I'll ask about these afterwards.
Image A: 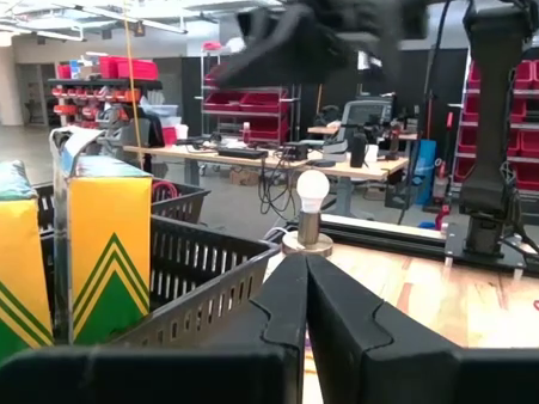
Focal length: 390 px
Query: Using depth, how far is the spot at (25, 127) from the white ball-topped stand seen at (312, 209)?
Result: Close to 5.55 metres.
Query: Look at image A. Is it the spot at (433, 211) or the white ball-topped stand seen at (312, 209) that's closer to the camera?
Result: Pretty sure it's the white ball-topped stand seen at (312, 209).
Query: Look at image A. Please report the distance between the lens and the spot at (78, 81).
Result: It's roughly 2.92 metres from the lens.
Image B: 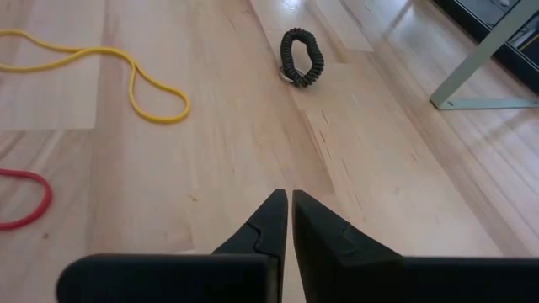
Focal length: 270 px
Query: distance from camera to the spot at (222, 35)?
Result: Approximately 0.25 metres.
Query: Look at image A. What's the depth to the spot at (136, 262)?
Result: Depth: 0.13 metres.
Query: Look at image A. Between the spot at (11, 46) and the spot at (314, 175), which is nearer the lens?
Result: The spot at (314, 175) is closer.
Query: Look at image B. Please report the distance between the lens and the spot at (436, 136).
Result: Roughly 0.25 metres.
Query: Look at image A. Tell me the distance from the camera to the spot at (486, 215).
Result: That's 0.67 metres.
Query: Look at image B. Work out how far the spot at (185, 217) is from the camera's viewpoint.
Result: Roughly 0.14 metres.
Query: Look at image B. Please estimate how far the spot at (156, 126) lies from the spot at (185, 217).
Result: Approximately 0.06 metres.
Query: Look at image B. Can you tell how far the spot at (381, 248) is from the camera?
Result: Maybe 0.06 metres.
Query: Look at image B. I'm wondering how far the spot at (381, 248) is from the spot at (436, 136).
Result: Just about 0.23 metres.
